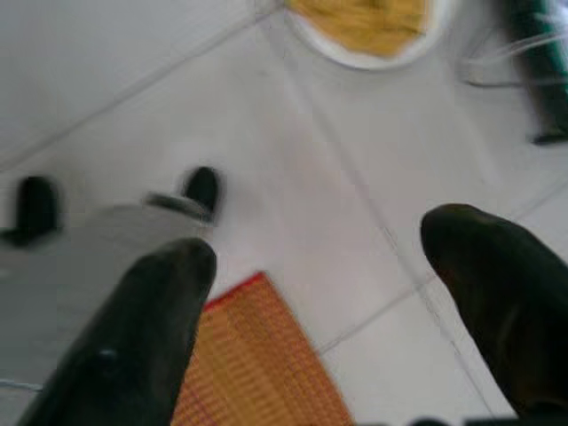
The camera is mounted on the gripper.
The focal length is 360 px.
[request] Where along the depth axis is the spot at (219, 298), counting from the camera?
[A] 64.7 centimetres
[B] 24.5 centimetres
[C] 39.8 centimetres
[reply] A
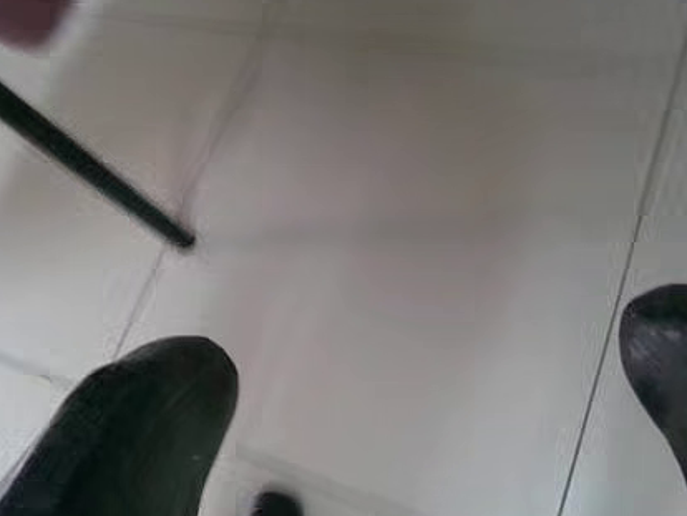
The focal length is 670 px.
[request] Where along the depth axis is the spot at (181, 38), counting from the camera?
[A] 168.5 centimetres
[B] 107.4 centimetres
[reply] B
